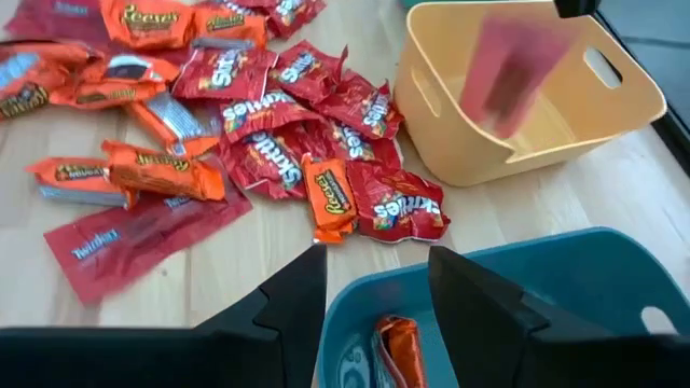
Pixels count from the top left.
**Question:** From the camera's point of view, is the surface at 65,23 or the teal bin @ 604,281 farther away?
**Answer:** surface at 65,23

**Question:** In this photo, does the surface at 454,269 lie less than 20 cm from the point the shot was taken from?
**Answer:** Yes

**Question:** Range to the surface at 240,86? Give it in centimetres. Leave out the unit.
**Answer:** 26.4

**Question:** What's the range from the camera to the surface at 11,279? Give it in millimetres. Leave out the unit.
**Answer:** 196

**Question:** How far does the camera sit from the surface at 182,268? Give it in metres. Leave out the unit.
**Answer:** 0.219

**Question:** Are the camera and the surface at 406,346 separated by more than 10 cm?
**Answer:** Yes

